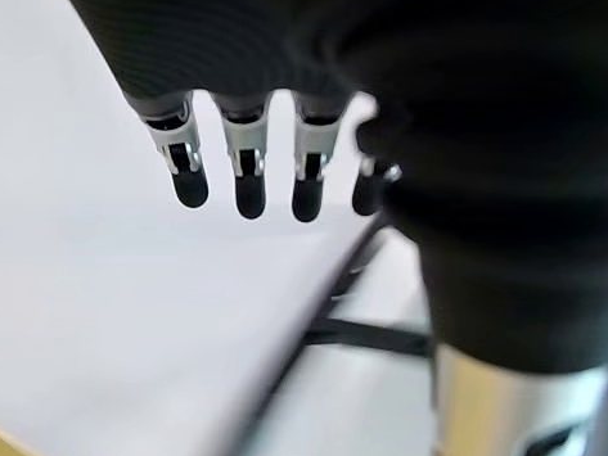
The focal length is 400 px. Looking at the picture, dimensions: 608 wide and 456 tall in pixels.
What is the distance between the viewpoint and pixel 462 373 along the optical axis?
0.263 ft

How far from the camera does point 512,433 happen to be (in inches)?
3.27

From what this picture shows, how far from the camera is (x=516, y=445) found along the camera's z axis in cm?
8.6

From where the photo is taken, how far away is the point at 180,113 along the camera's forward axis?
0.119 m

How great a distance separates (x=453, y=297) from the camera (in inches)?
2.67

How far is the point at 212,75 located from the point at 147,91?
0.018 m

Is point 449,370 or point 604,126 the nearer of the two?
point 604,126

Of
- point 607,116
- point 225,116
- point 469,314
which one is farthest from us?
point 225,116

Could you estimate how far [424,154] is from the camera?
0.206 feet

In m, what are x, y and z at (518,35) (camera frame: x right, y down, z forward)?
(0.024, -0.021, 0.048)

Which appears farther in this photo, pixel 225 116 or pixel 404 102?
pixel 225 116

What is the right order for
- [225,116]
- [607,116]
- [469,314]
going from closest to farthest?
[607,116] < [469,314] < [225,116]

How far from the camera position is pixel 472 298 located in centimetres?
6.4

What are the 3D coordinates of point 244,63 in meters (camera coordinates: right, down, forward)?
(-0.011, -0.031, 0.082)

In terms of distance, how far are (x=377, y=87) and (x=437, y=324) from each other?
44 millimetres

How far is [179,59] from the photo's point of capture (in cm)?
8.3

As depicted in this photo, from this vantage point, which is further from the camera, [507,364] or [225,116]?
[225,116]

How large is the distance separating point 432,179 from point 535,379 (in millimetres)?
45

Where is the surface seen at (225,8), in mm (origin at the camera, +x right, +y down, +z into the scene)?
(-12, -35, 70)

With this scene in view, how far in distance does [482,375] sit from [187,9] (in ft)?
0.277

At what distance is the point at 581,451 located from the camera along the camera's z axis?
214 mm

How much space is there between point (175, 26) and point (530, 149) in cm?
6.1

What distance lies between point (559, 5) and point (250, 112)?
90 mm
